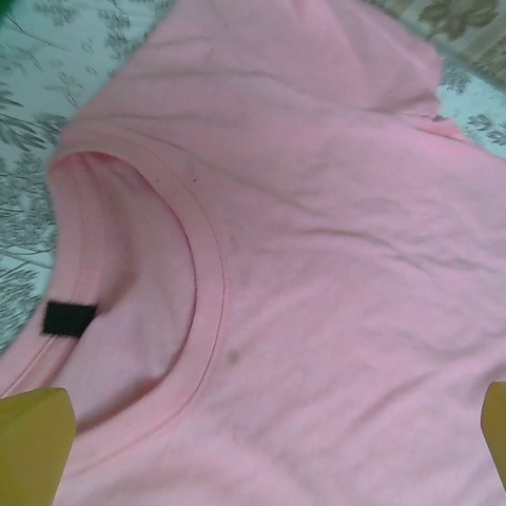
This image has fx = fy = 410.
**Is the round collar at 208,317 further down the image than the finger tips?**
No.

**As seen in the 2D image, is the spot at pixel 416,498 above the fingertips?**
No.

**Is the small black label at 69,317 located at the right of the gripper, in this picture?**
No.

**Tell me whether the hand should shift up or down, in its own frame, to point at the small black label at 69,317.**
Down.

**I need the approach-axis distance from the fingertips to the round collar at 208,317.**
11.5 cm.

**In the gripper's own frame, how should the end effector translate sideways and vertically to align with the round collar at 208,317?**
3.5 cm left / 5.6 cm down.

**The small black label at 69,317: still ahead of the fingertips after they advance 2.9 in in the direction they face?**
Yes.

